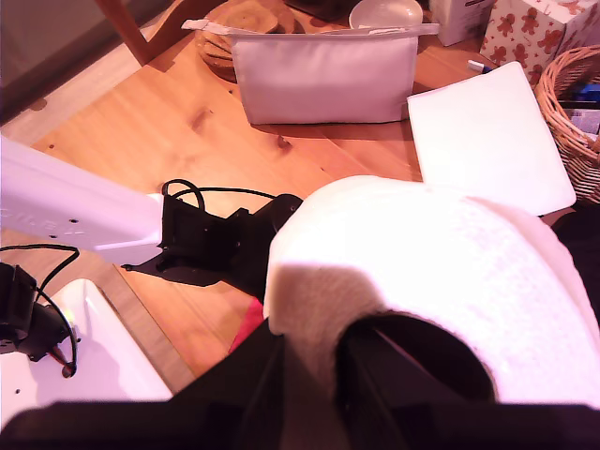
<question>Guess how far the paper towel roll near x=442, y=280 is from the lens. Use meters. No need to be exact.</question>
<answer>I'd estimate 0.09 m.</answer>
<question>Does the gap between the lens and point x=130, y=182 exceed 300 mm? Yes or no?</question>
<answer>Yes</answer>
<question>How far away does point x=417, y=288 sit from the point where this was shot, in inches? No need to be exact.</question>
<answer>Depth: 4 in.</answer>
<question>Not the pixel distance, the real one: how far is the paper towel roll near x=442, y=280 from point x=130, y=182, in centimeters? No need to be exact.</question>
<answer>Straight line: 69 cm.</answer>
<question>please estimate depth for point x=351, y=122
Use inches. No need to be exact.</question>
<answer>Roughly 27 in.</answer>
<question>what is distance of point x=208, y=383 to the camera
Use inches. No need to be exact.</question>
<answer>That's 3 in.</answer>
